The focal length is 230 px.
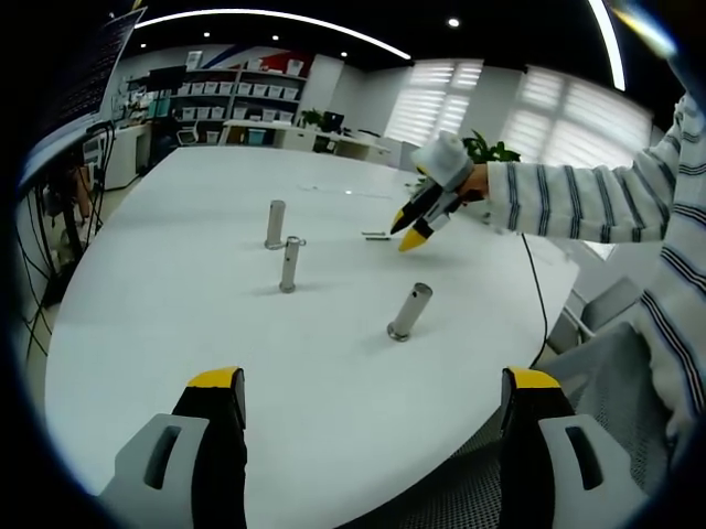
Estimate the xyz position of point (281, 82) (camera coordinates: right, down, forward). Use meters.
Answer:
(-1.786, -3.850, 3.381)

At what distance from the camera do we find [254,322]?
199 millimetres

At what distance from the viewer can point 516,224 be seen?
0.306m

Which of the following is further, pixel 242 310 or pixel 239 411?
pixel 242 310

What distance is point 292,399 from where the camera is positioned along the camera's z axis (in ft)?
0.503

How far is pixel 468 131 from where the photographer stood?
2480 mm

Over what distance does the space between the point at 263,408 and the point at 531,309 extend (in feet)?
1.629

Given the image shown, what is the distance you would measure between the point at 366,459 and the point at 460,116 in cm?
351.9

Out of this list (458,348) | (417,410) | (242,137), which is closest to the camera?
(417,410)

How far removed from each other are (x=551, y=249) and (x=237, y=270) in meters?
1.692

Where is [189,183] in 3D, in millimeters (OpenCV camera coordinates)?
(-418, -200, 396)

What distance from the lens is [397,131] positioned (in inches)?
140.30

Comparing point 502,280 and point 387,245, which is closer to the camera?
point 387,245

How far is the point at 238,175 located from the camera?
0.504 m

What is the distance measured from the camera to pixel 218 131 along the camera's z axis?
3.407 m

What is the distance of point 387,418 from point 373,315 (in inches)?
4.72

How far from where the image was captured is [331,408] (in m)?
0.158
